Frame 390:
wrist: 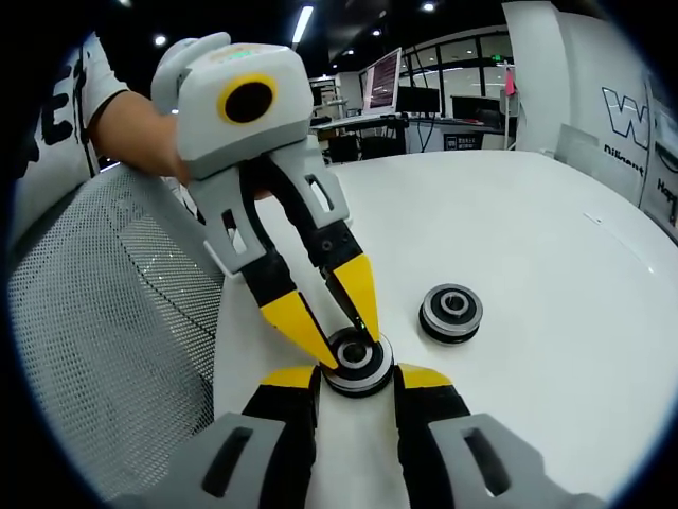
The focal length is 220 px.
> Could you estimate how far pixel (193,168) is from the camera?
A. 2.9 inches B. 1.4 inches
A.
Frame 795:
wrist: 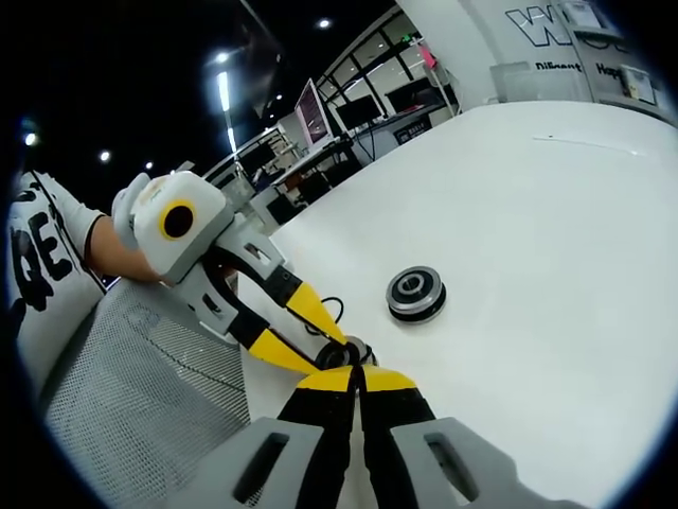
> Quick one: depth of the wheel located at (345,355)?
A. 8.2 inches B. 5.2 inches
B.
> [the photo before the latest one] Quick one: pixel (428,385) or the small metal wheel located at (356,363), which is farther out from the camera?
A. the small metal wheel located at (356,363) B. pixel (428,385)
A.
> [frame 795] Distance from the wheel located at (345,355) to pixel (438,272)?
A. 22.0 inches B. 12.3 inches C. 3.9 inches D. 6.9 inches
C.
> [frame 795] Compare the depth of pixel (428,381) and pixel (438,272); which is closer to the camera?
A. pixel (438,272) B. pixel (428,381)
B.
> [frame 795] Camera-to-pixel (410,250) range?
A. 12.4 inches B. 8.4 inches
B.
